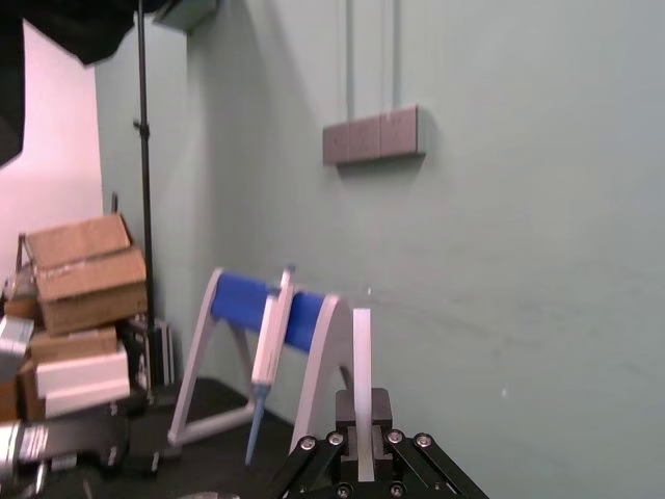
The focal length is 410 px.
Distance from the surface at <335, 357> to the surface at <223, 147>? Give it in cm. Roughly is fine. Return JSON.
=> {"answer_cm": 106}
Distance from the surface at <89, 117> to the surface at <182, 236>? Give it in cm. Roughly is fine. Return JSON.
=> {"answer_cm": 133}
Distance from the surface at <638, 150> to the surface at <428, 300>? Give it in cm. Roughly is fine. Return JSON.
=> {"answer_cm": 42}
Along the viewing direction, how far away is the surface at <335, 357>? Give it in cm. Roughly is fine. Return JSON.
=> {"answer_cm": 47}
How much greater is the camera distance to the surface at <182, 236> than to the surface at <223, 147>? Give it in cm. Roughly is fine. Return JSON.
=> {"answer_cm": 26}
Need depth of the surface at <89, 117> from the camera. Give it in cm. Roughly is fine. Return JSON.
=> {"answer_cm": 235}
